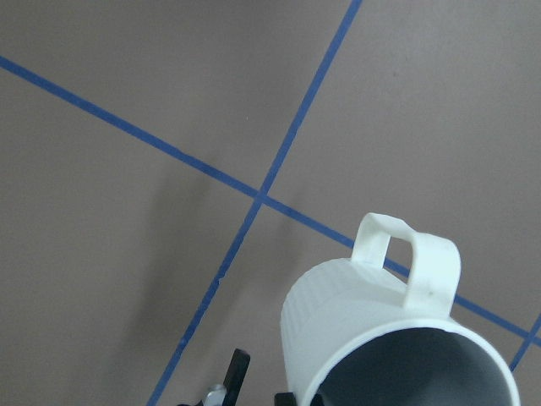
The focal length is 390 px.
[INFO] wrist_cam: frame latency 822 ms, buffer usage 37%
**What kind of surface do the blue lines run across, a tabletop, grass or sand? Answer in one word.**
Tabletop

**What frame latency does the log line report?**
The log line reports a frame latency of 822 ms.

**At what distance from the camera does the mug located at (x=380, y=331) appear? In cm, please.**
It's roughly 13.7 centimeters from the lens.

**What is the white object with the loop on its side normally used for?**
Holding drinks

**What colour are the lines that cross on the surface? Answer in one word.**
Blue

